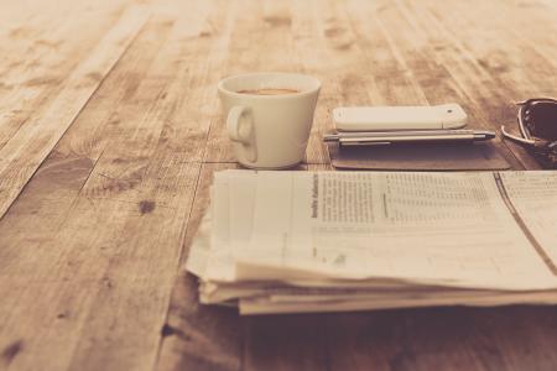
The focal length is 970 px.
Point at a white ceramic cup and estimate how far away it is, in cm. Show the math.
Pixel: (269, 118)
Edges: (267, 168), (270, 73)
Apparent size = √((270 − 267)² + (168 − 73)²) = 95 px
Real size ≈ 7.7 cm
Depth = focal length × real size / apparent size = 970 × 7.7 / 95 = 78.6 cm
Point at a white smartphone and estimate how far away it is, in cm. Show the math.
Pixel: (399, 118)
Edges: (333, 119), (466, 116)
Apparent size = √((466 − 333)² + (119 − 116)²) = 133 px
Real size ≈ 11.3 cm
Depth = focal length × real size / apparent size = 970 × 11.3 / 133 = 82.4 cm
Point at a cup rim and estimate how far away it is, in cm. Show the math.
Pixel: (270, 73)
Edges: (217, 85), (319, 84)
Apparent size = √((319 − 217)² + (85 − 84)²) = 102 px
Real size ≈ 8.4 cm
Depth = focal length × real size / apparent size = 970 × 8.4 / 102 = 79.9 cm
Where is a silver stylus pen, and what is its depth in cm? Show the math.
Pixel: (409, 136)
Edges: (323, 139), (494, 135)
Apparent size = √((494 − 323)² + (139 − 135)²) = 171 px
Real size ≈ 14.3 cm
Depth = focal length × real size / apparent size = 970 × 14.3 / 171 = 81.1 cm
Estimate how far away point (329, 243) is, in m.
0.638
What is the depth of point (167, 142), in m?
0.872
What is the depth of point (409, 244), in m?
0.641
